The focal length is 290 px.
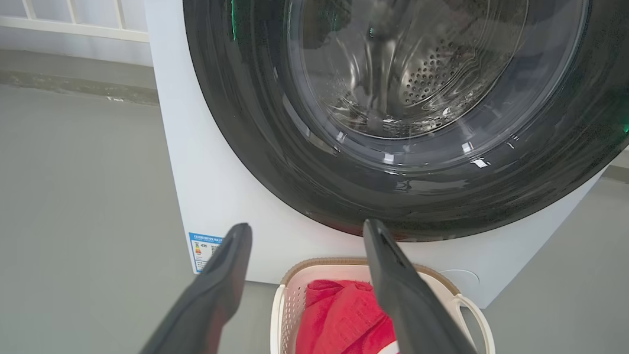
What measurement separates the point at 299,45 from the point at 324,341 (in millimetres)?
342

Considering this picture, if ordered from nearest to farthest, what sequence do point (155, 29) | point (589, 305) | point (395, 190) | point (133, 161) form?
point (155, 29) → point (395, 190) → point (589, 305) → point (133, 161)

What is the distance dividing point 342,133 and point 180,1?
0.22 meters

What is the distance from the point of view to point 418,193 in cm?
36.0

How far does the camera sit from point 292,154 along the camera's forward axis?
0.34 m

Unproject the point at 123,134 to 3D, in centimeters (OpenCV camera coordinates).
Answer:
(-53.8, -12.0, 81.1)

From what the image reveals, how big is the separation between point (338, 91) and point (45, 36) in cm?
119.6

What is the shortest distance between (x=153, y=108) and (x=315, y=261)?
0.79 meters

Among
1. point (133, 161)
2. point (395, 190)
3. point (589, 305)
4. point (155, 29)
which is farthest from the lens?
point (133, 161)

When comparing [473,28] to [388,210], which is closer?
[473,28]

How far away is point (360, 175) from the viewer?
1.194 ft

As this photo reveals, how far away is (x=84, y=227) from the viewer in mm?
555

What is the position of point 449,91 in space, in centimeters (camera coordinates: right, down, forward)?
(15.7, -9.9, 33.4)

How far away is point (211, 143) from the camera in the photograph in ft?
1.16

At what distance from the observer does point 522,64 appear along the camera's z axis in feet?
0.99

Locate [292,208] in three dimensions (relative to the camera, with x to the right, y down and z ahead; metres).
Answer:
(-0.029, 0.042, 0.385)

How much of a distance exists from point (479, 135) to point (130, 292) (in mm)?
570

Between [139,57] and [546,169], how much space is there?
3.793ft

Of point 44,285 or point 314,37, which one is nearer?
point 314,37

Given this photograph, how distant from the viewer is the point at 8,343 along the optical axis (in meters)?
0.38

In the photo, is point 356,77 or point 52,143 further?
point 52,143

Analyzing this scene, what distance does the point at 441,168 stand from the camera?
1.188 feet

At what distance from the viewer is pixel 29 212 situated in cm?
55.5
